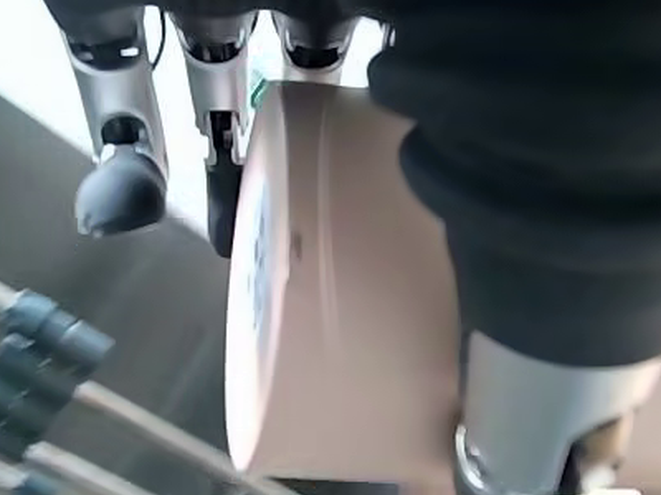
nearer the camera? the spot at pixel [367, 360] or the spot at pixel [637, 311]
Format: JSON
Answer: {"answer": "spot at pixel [637, 311]"}
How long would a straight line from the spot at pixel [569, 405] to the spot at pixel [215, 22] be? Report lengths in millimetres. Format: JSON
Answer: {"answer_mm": 102}
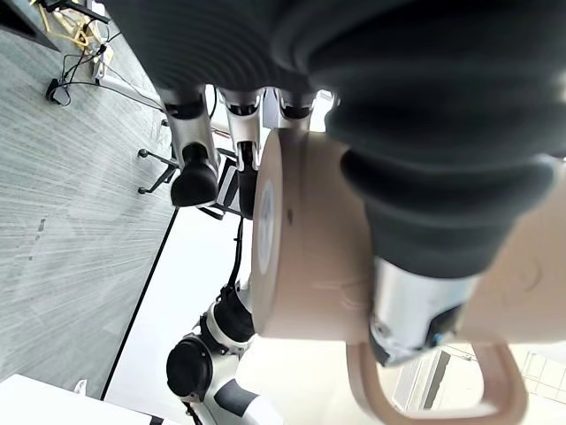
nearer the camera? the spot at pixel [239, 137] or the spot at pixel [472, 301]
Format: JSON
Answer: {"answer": "spot at pixel [472, 301]"}
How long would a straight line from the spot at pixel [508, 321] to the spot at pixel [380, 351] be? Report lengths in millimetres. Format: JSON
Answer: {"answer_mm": 47}
